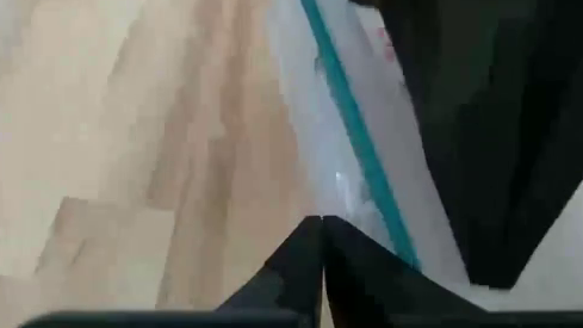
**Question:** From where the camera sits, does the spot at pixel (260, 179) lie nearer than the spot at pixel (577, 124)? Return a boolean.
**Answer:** False

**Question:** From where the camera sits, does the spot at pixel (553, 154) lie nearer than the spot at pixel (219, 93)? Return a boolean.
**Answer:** True

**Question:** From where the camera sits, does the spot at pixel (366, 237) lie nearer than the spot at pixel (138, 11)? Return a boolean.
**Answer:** True

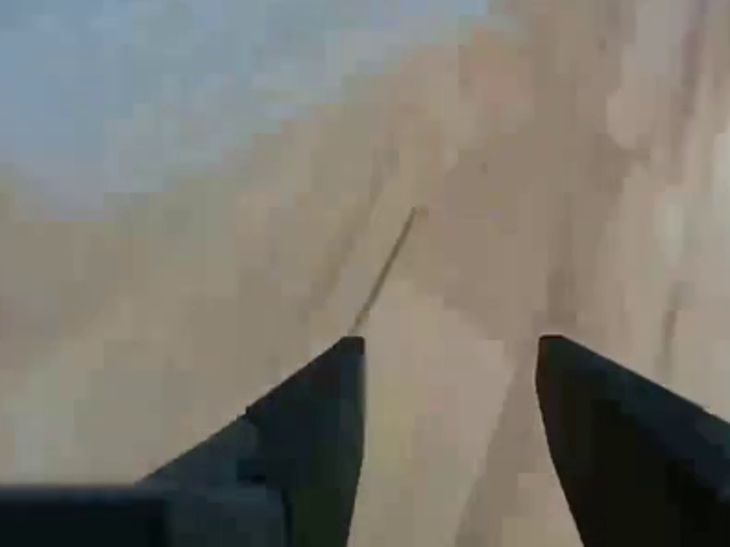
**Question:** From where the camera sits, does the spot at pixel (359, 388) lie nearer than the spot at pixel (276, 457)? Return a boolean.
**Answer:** False

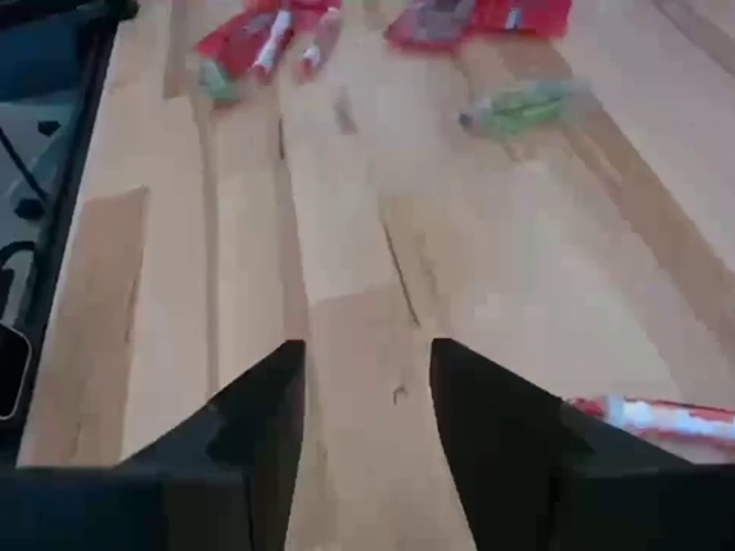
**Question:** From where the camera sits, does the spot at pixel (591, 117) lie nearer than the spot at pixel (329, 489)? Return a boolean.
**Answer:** False

